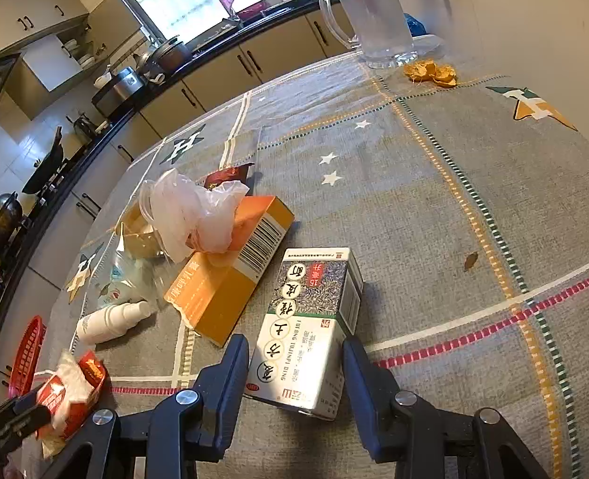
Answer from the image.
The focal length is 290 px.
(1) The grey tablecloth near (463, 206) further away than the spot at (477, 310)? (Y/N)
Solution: Y
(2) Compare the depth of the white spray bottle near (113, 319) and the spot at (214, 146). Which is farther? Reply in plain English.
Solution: The farther one is the spot at (214, 146).
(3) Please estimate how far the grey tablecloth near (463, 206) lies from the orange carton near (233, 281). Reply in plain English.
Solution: My estimate is 15.2cm.
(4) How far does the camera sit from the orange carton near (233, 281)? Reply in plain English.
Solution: 17.5cm from the camera.
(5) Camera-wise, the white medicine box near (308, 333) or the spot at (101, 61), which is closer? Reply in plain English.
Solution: The white medicine box near (308, 333), by the look of it.
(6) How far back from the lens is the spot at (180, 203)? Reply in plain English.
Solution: Around 15.1cm.
